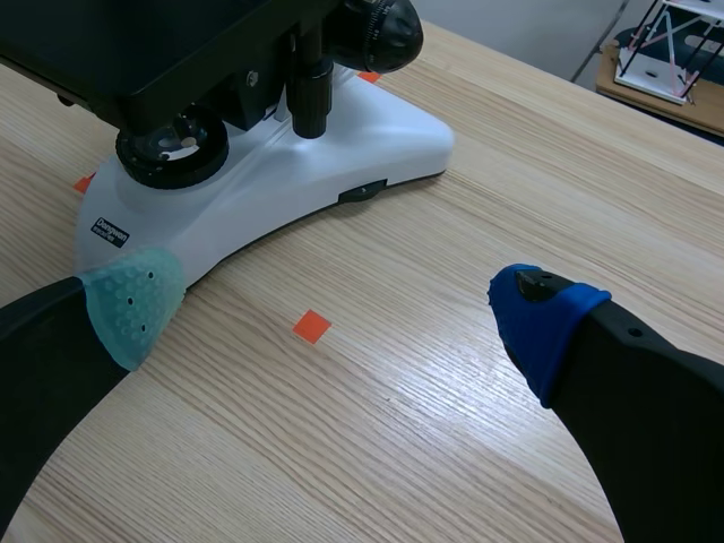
please estimate depth for pixel 205,371

28.2 cm

depth of pixel 586,485

27.1 cm

Depth to pixel 591,227, please.

37.8 cm

I need to know: is pixel 381,75 over 21 cm from the camera? Write 1 for yes and 0 for no.

1

